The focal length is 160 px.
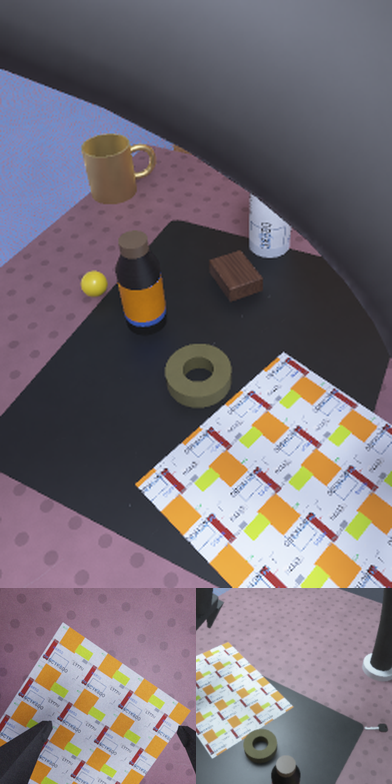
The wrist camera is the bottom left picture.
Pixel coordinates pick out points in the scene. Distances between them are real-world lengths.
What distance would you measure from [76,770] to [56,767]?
2.7cm

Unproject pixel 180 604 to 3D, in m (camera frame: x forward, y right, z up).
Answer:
(0.208, 0.109, 0.108)

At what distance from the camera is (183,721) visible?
0.223 m

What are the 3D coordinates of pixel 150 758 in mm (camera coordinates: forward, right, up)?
(228, 74, -104)

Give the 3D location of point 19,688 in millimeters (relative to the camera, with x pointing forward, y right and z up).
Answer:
(224, -102, -3)

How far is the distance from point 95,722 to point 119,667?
8.3 centimetres

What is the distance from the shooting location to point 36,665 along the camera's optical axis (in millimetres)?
219

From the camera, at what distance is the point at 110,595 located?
0.209 meters

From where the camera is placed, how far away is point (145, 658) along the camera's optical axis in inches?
8.50

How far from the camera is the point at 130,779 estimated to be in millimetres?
231

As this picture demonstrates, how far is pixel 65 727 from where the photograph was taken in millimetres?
226

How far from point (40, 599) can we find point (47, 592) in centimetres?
1.2

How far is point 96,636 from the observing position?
0.215 metres

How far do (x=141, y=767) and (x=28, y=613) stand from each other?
0.842 ft

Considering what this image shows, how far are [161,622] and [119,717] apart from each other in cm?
13.9

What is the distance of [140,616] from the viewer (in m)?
0.211

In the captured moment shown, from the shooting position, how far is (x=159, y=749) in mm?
226
